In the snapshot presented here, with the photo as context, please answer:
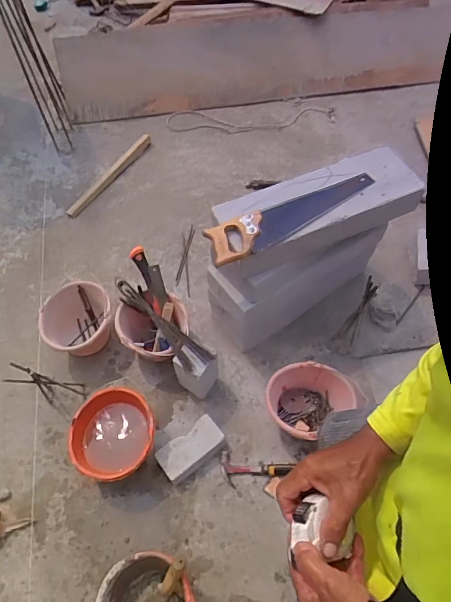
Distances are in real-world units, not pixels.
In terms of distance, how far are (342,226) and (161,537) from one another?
103.7 cm

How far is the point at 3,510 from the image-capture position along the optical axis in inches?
49.39

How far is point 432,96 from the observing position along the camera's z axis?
88.83 inches

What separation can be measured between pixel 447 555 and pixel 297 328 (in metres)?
1.297

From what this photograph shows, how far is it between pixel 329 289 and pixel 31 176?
4.691ft

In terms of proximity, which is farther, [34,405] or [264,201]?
[34,405]

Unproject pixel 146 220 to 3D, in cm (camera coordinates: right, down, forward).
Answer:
(-33.2, -34.2, 180.8)

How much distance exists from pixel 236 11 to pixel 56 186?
4.083 feet

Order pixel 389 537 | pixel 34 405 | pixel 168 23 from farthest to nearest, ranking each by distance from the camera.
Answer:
pixel 168 23
pixel 34 405
pixel 389 537

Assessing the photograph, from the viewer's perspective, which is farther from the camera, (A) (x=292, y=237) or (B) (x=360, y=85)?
(B) (x=360, y=85)

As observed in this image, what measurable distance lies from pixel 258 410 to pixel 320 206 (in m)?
0.683

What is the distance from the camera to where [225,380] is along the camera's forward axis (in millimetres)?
1467

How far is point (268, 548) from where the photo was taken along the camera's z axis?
4.031 ft

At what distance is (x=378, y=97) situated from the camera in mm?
2187

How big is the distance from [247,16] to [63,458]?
84.95 inches

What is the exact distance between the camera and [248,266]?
1.162 meters

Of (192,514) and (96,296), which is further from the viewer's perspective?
(96,296)

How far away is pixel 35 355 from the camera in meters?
1.523

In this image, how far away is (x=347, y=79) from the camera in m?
2.192

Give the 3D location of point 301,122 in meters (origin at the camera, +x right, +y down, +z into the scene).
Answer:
(0.378, -0.894, 2.140)

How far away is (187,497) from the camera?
128.9 centimetres

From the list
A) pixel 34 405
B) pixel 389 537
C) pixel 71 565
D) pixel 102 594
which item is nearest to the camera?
pixel 389 537

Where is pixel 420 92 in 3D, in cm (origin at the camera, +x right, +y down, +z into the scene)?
(102.1, -108.7, 223.6)
